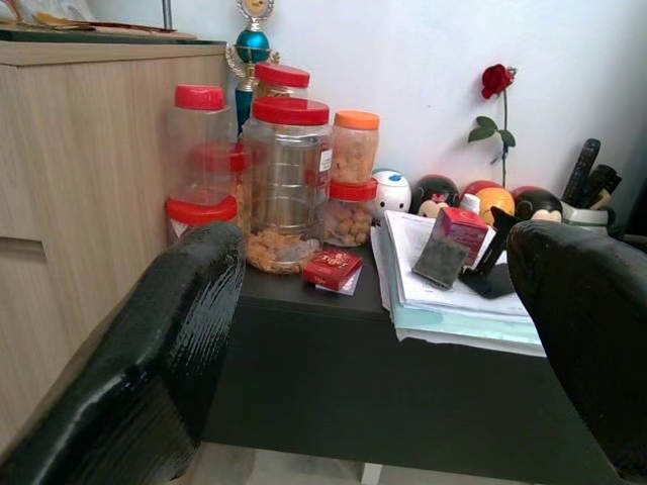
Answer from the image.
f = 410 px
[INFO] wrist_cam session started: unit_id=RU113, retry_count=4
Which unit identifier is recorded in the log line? The recorded unit identifier is RU113.
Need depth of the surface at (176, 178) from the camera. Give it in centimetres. ~57.8 centimetres
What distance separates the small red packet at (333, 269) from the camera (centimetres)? ~61.8 centimetres
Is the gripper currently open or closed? The gripper is open.
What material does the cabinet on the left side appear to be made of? The cabinet appears to be made of wood or a wood-effect laminate.
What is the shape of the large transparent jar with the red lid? Roughly cylindrical
